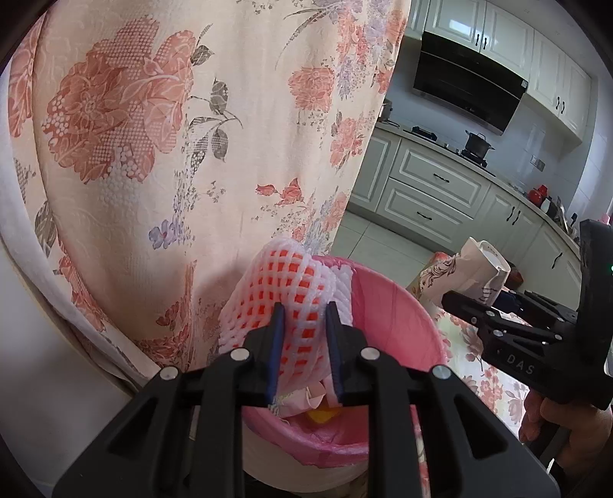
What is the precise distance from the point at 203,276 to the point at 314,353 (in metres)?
0.183

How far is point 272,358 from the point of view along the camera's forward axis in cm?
7.8

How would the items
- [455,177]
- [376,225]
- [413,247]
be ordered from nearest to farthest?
[455,177] → [413,247] → [376,225]

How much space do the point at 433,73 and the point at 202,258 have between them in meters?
2.146

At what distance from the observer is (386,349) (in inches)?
12.71

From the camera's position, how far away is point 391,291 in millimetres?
301

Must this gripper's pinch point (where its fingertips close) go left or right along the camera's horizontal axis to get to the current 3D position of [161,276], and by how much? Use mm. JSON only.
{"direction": "left", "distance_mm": 100}

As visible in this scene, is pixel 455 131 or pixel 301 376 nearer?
pixel 301 376

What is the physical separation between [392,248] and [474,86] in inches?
61.76

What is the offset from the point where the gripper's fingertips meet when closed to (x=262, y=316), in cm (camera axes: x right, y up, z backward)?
(-2.4, -0.2, 0.0)

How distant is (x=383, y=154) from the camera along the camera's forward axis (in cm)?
156.6

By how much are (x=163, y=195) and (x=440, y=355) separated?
0.297 metres

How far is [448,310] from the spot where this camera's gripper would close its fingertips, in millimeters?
126

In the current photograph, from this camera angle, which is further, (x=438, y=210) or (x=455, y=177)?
(x=438, y=210)

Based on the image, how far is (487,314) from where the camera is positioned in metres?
0.130

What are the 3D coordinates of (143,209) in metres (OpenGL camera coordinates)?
(-0.095, 0.025, -0.113)

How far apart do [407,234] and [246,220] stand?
5.744 ft

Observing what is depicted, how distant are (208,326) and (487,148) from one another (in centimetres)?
207.9

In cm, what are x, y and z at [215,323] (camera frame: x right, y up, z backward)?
(-13.0, -10.2, -31.3)

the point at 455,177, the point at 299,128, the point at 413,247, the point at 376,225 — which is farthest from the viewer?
the point at 376,225

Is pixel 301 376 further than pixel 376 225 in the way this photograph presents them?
No

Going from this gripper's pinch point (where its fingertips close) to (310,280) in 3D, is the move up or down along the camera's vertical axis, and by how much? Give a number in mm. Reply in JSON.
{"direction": "up", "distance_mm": 19}

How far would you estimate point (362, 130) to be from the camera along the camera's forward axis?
530 millimetres

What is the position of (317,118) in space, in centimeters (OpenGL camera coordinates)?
(1.7, 17.8, -27.9)

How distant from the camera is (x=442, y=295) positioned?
17.8 centimetres

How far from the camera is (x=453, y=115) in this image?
1520 mm

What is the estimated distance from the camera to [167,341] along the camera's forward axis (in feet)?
0.545
